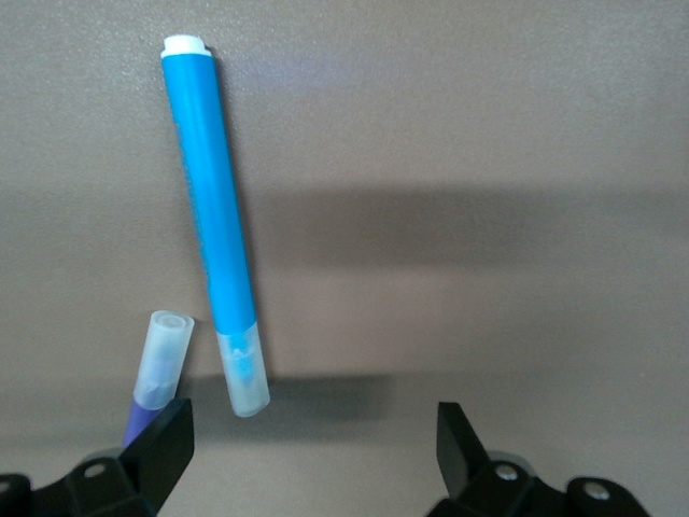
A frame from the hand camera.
How far is the point at (370, 164) from me, looking through this camera?
Answer: 144 mm
is the point at (89, 381) further away than 80 mm from cam
Reply YES or NO.
Answer: YES
I wonder if the point at (654, 394) is further away from the camera than the point at (163, 213). Reply YES or NO.
Answer: YES
Find the depth of the point at (271, 497).
Answer: 182 mm
How far does the point at (172, 414) lie from the point of view of this shot?
Answer: 136 mm
How far is the point at (271, 497) to the point at (163, 213)?
Answer: 130 mm
What's the distance from my viewpoint to the point at (445, 323)?
Answer: 162 mm
